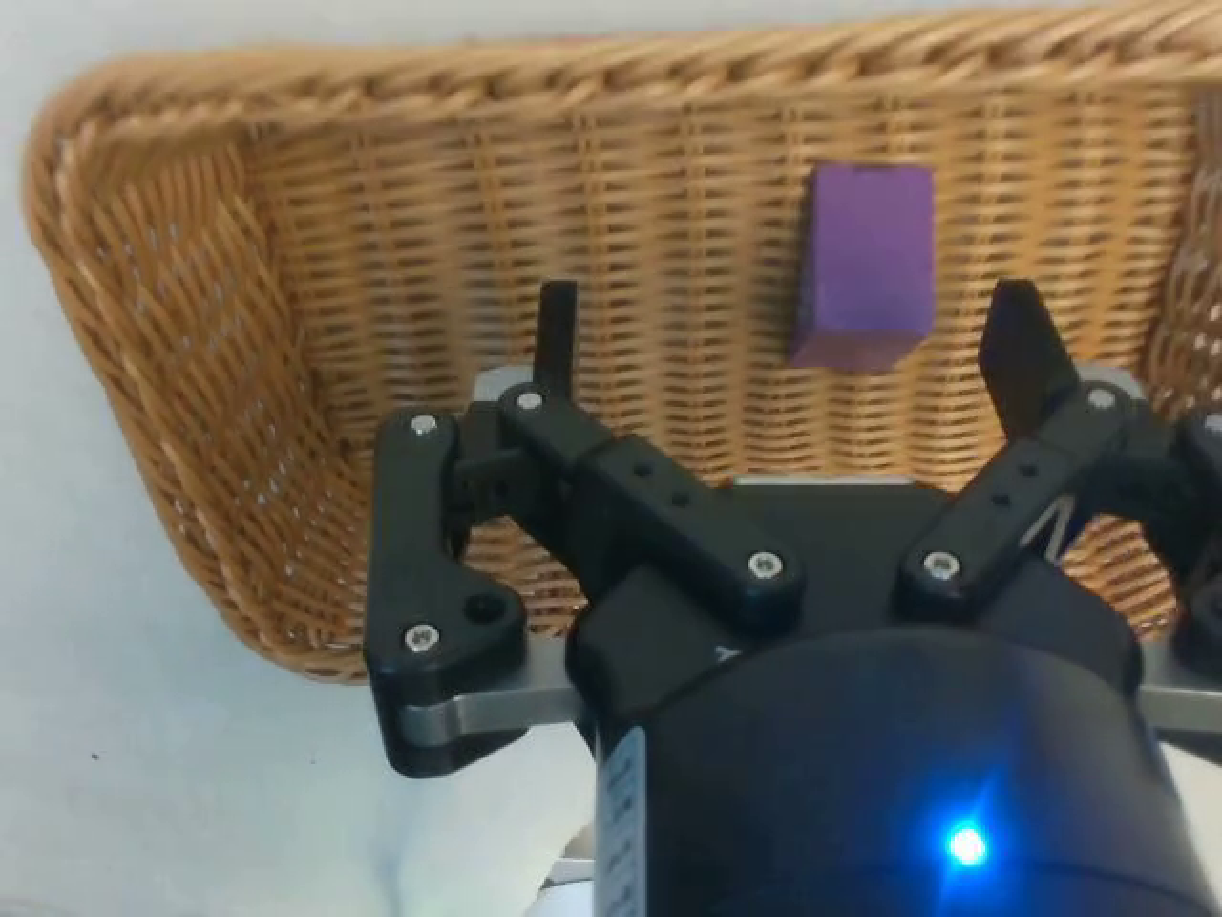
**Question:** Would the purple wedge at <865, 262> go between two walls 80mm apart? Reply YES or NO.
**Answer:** YES

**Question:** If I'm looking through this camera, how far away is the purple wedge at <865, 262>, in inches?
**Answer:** About 11.3in

